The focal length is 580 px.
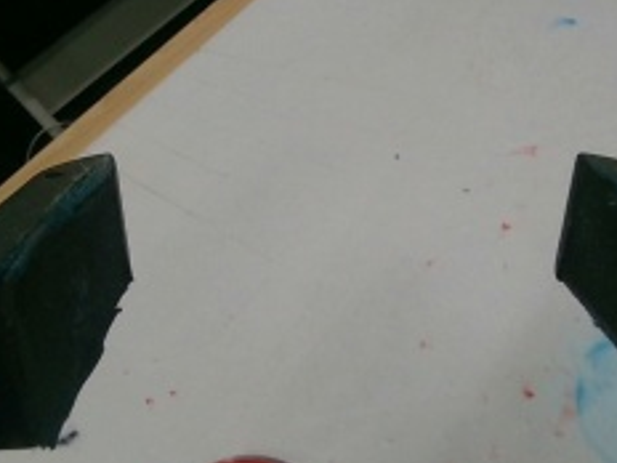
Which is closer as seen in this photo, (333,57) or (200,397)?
(200,397)

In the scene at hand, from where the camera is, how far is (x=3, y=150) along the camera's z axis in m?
1.671

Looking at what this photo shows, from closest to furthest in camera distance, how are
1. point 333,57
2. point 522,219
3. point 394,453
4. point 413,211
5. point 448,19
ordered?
point 394,453, point 522,219, point 413,211, point 448,19, point 333,57

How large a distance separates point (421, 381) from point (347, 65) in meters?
0.220

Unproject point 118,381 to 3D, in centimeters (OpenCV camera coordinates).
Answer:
(-8.7, 6.9, 26.5)

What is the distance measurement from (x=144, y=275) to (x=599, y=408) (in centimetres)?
22.1

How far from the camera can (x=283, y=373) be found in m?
0.232

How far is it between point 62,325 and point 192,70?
1.286 ft

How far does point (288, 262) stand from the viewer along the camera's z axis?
271mm

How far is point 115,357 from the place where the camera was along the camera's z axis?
27.5 cm

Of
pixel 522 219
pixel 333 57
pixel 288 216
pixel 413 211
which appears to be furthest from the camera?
pixel 333 57

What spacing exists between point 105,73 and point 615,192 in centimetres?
182.5

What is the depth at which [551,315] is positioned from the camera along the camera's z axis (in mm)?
204

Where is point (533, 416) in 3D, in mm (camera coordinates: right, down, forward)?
(72, 59, 184)

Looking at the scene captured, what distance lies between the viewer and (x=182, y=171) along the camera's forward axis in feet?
1.174

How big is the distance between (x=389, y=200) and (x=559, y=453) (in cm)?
13.2

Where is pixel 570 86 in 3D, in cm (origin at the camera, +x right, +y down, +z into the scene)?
(12.3, -6.8, 26.9)

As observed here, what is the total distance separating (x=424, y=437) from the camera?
0.636ft

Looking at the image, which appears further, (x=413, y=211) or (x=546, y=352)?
(x=413, y=211)

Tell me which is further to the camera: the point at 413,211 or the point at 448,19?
the point at 448,19

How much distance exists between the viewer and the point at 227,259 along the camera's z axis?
0.946ft

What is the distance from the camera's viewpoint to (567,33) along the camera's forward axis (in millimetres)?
295

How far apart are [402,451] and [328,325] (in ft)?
0.203
